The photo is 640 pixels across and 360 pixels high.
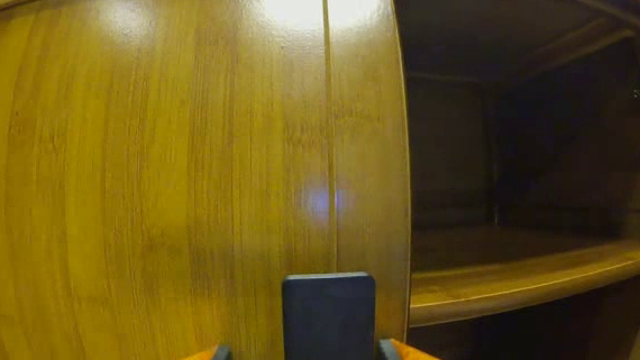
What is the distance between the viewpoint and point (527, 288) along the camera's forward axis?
179mm

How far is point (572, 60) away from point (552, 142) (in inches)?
5.07

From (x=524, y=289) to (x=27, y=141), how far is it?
295 millimetres

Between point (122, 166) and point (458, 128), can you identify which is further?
point (458, 128)

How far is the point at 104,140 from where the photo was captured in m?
0.150

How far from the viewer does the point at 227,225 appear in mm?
158

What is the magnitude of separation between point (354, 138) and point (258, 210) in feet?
0.189

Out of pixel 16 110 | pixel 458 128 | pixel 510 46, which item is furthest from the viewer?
pixel 458 128

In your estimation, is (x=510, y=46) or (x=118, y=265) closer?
(x=118, y=265)

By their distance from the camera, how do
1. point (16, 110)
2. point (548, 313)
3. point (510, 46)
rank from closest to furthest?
1. point (16, 110)
2. point (510, 46)
3. point (548, 313)

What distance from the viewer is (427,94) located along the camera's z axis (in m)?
0.558

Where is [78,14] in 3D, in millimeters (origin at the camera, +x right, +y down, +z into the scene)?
(-133, -107, 146)

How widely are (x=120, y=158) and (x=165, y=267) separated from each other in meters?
0.063

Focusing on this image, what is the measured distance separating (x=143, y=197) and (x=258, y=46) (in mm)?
99

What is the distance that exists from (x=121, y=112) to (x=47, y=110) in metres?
0.047

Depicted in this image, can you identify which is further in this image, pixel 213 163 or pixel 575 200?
pixel 575 200

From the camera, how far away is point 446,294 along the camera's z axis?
189 mm

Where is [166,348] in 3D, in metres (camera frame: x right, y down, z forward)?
(-0.077, 0.097, 0.151)

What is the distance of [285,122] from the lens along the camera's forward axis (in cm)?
16.3

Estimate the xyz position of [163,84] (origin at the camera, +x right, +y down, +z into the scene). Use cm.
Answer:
(-7.4, -5.2, 15.5)

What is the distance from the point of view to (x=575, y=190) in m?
0.363

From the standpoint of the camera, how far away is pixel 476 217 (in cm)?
56.5

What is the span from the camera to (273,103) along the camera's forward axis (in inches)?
6.39
